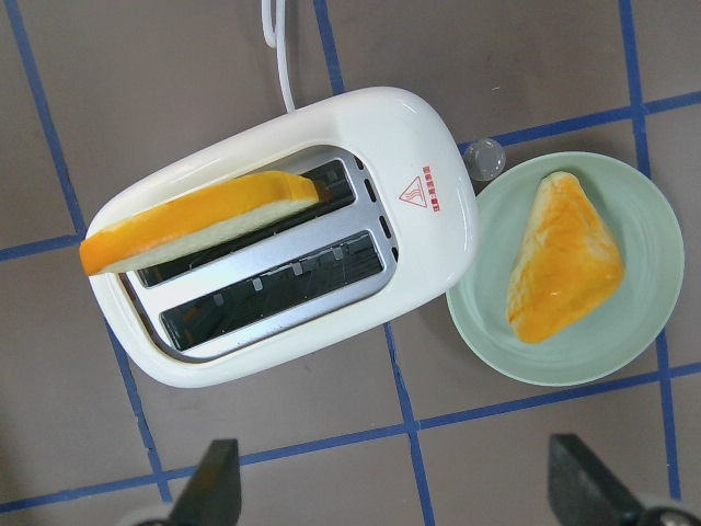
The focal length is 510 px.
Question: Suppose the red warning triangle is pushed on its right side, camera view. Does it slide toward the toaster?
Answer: Yes.

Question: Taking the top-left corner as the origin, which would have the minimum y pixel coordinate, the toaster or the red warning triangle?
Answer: The red warning triangle.

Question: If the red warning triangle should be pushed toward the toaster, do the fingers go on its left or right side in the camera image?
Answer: Right.

